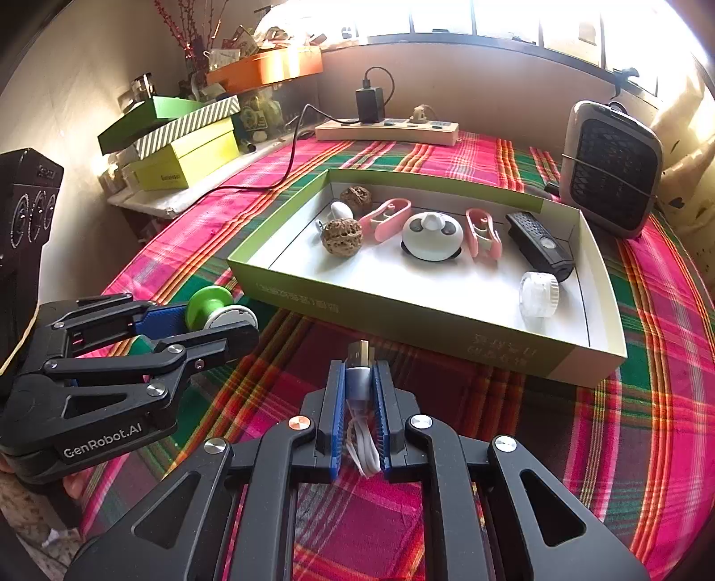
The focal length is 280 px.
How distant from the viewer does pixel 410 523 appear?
8.9cm

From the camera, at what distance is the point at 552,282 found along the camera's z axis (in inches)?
5.11

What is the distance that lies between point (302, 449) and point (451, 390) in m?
0.088

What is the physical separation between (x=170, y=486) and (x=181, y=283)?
0.216 meters

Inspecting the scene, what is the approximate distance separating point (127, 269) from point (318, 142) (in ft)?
1.248

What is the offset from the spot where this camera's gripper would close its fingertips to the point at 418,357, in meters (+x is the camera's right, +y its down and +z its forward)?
(0.034, -0.005, 0.016)

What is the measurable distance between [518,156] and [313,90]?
19.90 inches

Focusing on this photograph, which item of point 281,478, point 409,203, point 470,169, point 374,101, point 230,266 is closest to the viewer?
point 281,478

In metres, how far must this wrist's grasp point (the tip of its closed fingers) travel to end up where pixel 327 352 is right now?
0.031

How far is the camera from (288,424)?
77 millimetres

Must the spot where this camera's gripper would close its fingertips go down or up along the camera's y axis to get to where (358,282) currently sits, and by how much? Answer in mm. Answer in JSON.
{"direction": "up", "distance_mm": 48}

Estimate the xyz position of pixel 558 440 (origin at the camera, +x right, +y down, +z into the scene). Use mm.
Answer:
(104, 72, 99)

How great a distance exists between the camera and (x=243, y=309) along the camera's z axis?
13.2 cm

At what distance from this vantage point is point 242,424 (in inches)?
5.09

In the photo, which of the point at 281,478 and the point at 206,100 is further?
the point at 206,100

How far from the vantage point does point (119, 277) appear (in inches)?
9.88

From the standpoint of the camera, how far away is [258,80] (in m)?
0.406

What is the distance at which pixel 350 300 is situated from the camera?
0.138 meters

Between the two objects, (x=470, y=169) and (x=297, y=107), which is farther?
(x=297, y=107)

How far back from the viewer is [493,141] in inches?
15.22

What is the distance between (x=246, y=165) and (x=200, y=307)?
40.1 cm

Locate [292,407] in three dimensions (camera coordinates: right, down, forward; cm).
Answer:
(-3.3, 5.7, 13.4)

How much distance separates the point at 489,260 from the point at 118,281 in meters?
0.394

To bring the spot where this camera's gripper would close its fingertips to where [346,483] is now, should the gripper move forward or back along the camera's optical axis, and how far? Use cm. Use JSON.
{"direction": "back", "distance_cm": 2.3}

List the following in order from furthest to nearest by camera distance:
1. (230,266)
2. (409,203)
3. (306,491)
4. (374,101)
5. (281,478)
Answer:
(374,101) → (409,203) → (230,266) → (306,491) → (281,478)

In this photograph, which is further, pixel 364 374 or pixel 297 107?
pixel 297 107

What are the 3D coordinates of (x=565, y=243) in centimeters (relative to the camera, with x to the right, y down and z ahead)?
(18.6, -5.0, 18.8)
